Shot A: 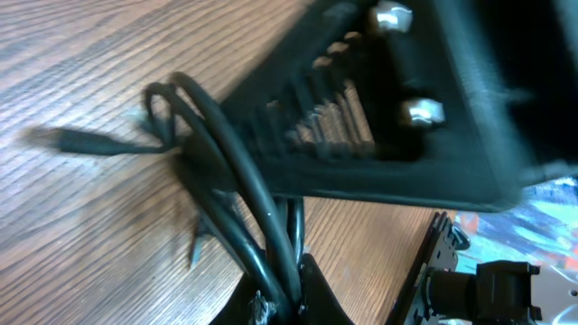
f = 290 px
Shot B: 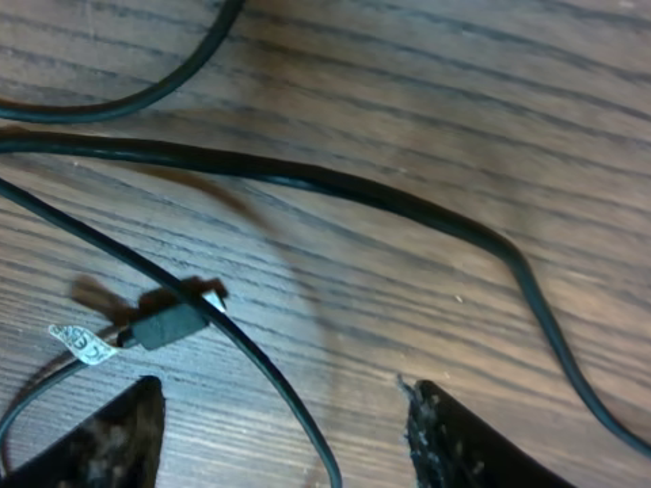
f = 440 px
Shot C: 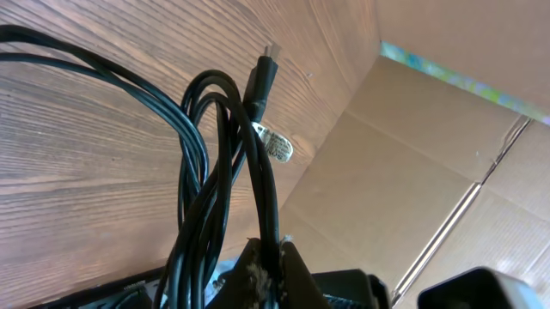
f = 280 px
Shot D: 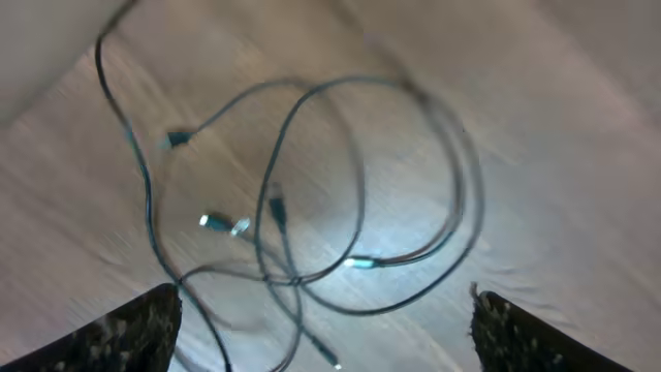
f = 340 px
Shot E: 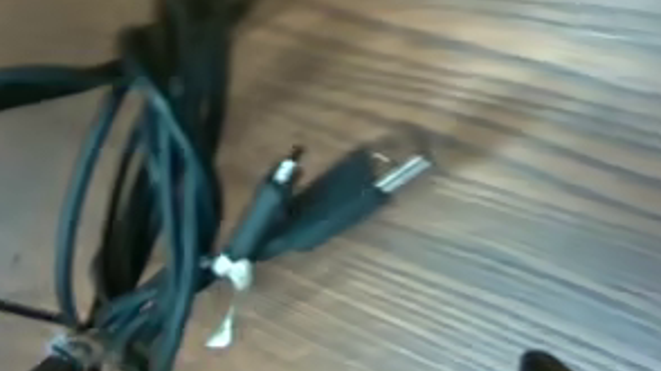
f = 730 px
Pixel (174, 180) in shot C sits 451 mm from the camera.
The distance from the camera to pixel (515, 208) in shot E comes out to 228 mm.
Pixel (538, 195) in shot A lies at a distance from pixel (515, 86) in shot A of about 1033 mm.
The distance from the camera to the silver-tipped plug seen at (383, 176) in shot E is 248 mm.
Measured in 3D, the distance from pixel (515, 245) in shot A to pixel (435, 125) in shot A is 1188 mm.
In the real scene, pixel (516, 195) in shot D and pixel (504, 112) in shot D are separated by 98 mm, point to point.
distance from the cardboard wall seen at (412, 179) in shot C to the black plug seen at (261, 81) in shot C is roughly 820 mm
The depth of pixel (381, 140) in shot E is 247 mm.
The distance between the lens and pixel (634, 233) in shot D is 395 mm.
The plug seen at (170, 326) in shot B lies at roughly 128 mm from the camera.
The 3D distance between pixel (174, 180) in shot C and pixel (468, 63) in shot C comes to 758 mm.
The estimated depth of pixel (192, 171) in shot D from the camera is 359 mm.
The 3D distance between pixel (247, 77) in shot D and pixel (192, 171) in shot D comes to 118 mm.
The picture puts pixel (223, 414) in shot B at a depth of 153 mm.
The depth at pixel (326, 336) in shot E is 275 mm.
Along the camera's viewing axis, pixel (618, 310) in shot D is 389 mm out.
